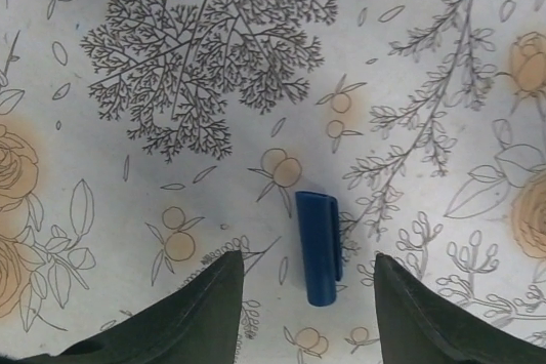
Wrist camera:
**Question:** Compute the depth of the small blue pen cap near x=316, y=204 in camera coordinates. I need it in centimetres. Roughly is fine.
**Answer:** 15 centimetres

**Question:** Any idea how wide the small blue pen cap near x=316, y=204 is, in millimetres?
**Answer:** 14 millimetres

